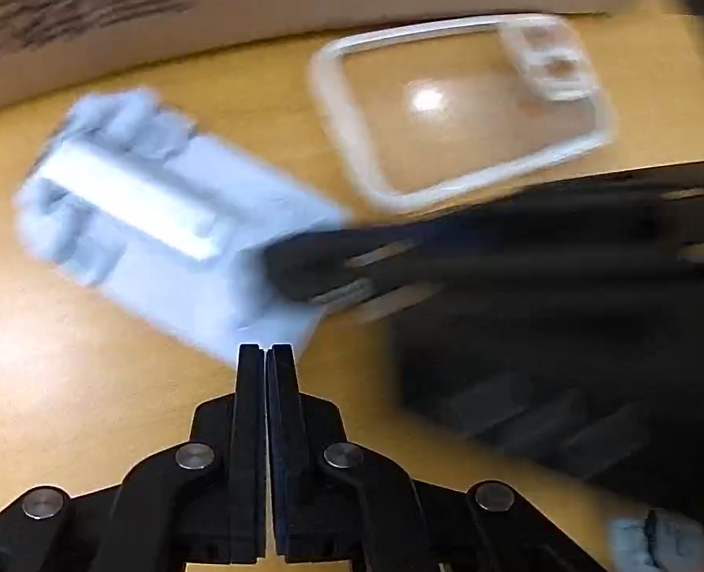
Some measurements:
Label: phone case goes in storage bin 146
Operator: Pick the farther one: point (289, 389) or point (408, 129).
Robot: point (408, 129)
Operator: How far away from the viewer does point (541, 124) sit? Measure in inches. Just the number.
Robot: 8.1
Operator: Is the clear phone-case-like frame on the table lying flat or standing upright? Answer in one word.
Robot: Flat
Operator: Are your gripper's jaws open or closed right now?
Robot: My gripper's jaws are closed, or very nearly so.
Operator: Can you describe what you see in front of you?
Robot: I see a wooden-looking tabletop with a pale blue-grey object on the left and a clear, white-rimmed item that looks like a phone case near the top. A blurry black object, which looks like another robot arm or gripper, reaches in from the right. My own black gripper fingers are at the bottom, and a brown surface runs along the top edge.
Operator: Estimate the camera's range to the spot @ (154, 208). Measure in inches. Just the number.
Robot: 5.0
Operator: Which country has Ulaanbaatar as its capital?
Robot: Ulaanbaatar is the capital of Mongolia.
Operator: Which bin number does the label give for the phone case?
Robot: The label says the phone case goes in bin 146.
Operator: Find the distance between point (340, 316) and the camera. Measure in inches. Just the number.
Robot: 6.8
